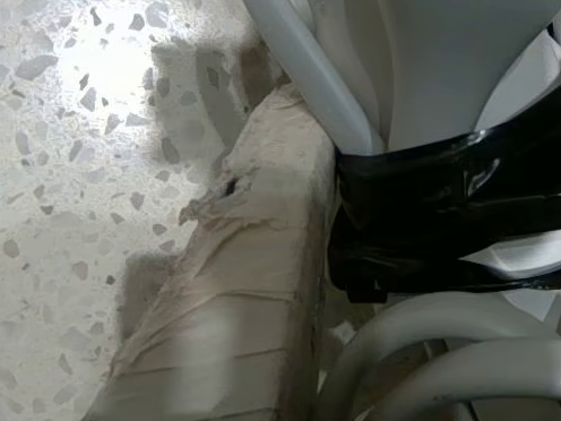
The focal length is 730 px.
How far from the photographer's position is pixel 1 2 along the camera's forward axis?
0.144m

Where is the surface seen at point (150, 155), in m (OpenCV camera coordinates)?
(-0.025, -0.011, 0.150)

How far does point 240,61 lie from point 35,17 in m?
0.038

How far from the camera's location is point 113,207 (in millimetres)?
151

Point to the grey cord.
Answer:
(507,387)

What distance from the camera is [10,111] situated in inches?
5.77

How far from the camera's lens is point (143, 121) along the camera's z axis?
149mm

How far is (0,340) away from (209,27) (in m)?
0.072

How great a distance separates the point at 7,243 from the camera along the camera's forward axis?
15.0 centimetres

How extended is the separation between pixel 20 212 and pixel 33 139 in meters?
0.014

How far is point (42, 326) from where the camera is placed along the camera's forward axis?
0.501 feet

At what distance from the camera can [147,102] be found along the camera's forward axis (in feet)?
0.487

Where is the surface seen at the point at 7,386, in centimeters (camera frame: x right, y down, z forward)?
(-5.1, 3.3, 15.4)

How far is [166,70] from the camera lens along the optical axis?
0.148 m
